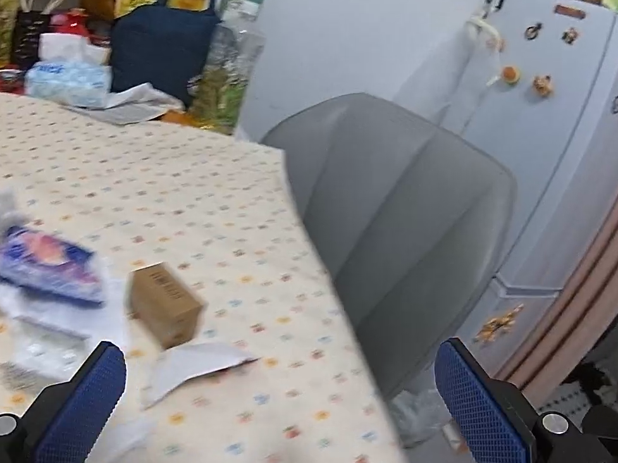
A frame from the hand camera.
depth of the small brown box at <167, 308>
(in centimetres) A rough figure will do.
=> 22 centimetres
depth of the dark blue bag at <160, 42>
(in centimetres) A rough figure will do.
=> 60 centimetres
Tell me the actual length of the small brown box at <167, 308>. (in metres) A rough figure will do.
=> 0.05 metres
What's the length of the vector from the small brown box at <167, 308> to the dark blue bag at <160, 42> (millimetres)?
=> 559 millimetres
